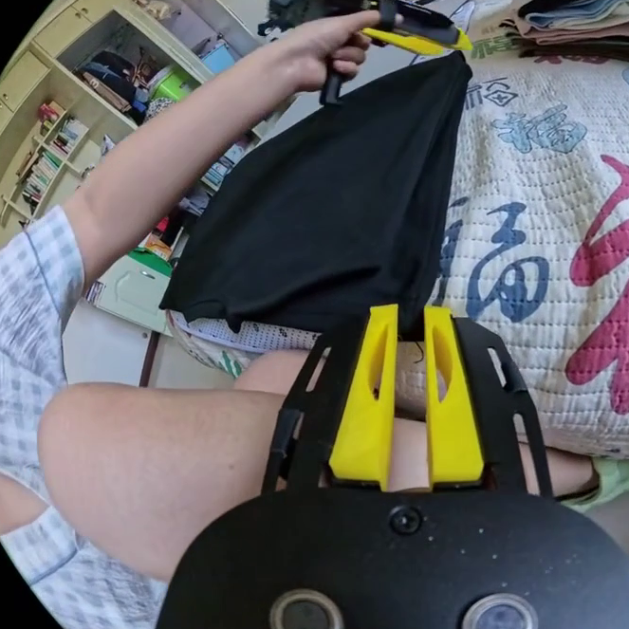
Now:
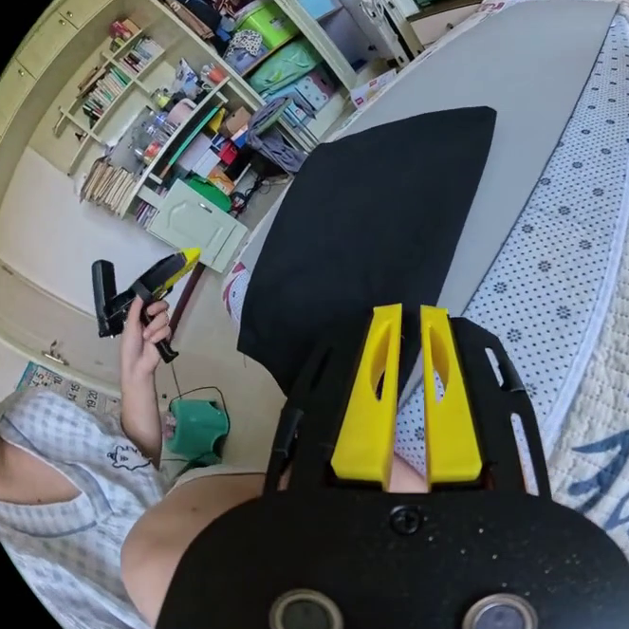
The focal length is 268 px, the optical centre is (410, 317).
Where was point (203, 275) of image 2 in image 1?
[160, 342]
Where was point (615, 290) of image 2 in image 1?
hidden
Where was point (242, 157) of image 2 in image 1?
[174, 221]
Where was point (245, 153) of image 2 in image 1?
[176, 216]
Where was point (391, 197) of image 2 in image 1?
[271, 175]
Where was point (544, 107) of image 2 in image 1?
hidden
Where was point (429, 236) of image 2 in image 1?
[292, 182]
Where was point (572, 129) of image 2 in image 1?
hidden
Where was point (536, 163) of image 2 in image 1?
hidden
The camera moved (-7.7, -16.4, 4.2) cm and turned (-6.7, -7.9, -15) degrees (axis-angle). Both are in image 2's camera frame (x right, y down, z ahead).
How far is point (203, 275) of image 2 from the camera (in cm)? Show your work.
In image 1: (160, 342)
Lens distortion: too large to triangulate
Depth by eye: about 218.2 cm
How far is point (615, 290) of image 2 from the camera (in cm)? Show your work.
In image 1: hidden, so can't triangulate
Depth by eye: about 18.8 cm
